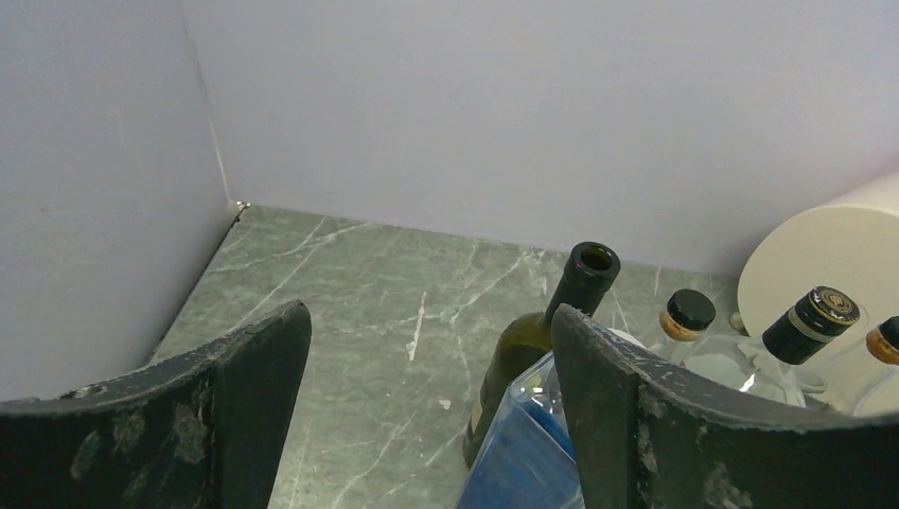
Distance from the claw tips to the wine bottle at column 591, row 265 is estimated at 152 mm.
